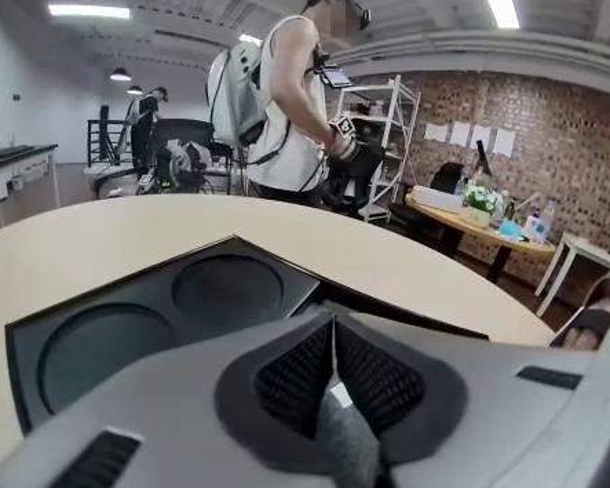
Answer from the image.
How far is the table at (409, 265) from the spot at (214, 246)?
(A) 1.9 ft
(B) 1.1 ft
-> (B) 1.1 ft
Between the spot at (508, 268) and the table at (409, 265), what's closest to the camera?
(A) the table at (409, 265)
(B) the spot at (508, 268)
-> (A) the table at (409, 265)
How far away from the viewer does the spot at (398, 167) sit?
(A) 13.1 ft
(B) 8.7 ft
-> (B) 8.7 ft
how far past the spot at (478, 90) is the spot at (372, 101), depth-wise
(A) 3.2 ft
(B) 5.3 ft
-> (A) 3.2 ft
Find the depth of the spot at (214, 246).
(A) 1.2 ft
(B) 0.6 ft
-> (B) 0.6 ft
